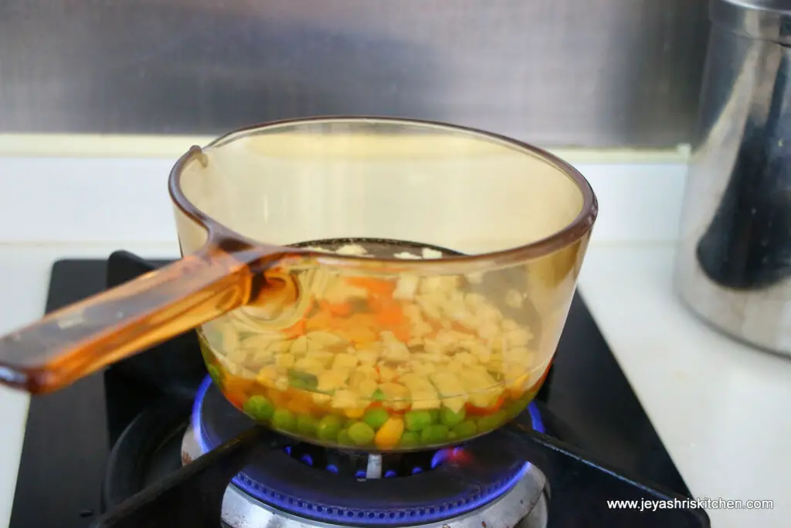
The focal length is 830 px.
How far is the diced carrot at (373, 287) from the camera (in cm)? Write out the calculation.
Edge pixels: (348, 282), (394, 286)
Actual span ≈ 1.9 cm
Apparent span = sqrt((394 - 348)^2 + (286 - 282)^2) = 46 px
Depth = focal length * actual span / apparent span = 830 * 1.9 / 46 = 34.3 cm
